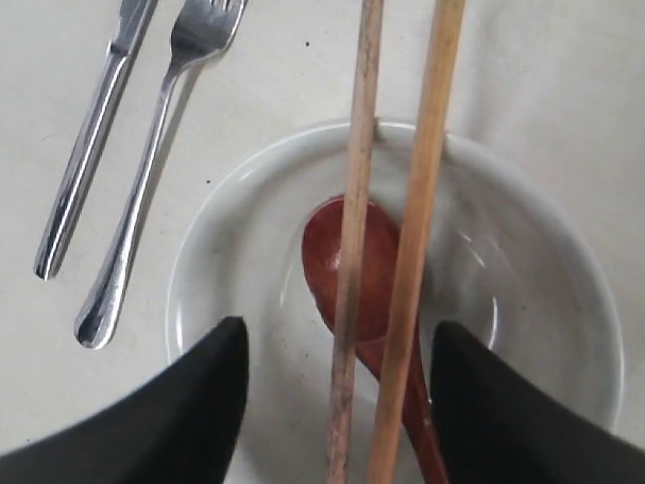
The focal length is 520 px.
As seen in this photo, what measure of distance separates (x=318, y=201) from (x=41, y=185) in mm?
143

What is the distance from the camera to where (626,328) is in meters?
0.172

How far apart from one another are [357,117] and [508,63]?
71 mm

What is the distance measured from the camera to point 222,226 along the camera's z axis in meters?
0.163

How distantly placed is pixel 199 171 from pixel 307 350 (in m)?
0.085

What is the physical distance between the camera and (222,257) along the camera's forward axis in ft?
0.560

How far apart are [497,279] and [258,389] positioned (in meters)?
0.091

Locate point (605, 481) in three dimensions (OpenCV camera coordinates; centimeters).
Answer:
(3.2, 2.7, 6.0)

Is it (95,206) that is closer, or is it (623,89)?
(623,89)

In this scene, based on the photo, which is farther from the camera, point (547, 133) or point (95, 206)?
point (95, 206)

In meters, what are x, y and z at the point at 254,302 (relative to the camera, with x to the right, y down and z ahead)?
(-0.025, 0.022, 0.191)

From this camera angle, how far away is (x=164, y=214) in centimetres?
22.5

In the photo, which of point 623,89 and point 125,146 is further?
point 125,146

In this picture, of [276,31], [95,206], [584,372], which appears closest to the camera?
[584,372]

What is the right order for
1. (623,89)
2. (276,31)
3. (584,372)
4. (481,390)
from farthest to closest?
(276,31) > (623,89) > (584,372) > (481,390)

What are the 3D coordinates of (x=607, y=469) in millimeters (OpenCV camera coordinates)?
(34, 27, 64)

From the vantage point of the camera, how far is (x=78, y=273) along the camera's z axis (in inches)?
9.69

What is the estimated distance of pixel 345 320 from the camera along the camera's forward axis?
0.465 feet

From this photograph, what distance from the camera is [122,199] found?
232 mm

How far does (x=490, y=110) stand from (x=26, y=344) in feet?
0.788

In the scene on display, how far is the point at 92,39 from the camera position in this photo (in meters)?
0.226

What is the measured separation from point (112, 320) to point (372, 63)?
0.174 metres

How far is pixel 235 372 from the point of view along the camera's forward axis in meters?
0.111
